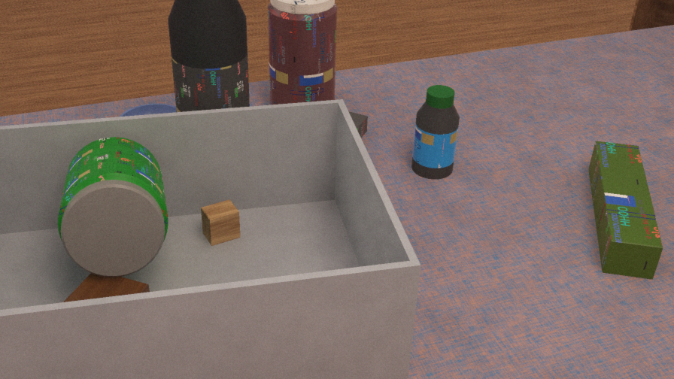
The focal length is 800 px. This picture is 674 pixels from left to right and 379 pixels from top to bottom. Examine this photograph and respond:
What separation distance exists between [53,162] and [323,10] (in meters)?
0.357

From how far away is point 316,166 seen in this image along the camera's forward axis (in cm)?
82.8

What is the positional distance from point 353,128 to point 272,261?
149 millimetres

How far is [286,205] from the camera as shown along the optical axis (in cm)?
84.6

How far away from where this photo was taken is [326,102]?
790 millimetres

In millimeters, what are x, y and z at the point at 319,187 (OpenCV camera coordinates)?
(-19, -2, 844)

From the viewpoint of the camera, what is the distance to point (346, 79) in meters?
1.099

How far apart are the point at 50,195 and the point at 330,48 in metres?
0.373

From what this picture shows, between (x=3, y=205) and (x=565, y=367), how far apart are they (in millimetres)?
540

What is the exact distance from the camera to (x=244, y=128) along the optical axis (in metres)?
0.785

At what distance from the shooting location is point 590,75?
3.708 feet

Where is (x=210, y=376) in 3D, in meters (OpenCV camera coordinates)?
(-0.096, 0.141, 0.606)

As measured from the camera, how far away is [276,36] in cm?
95.2

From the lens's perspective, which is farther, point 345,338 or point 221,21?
point 221,21

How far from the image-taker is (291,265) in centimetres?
76.6

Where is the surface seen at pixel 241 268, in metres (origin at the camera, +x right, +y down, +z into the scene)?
(-0.091, 0.075, 0.759)

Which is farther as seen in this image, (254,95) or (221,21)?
(254,95)

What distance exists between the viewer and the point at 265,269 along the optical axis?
2.492 feet

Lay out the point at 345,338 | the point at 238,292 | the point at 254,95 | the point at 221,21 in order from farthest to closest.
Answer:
the point at 254,95 → the point at 221,21 → the point at 345,338 → the point at 238,292

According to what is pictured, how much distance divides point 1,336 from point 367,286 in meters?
0.255

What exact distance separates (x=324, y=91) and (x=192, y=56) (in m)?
0.253

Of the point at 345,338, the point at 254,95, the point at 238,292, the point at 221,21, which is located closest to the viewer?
the point at 238,292
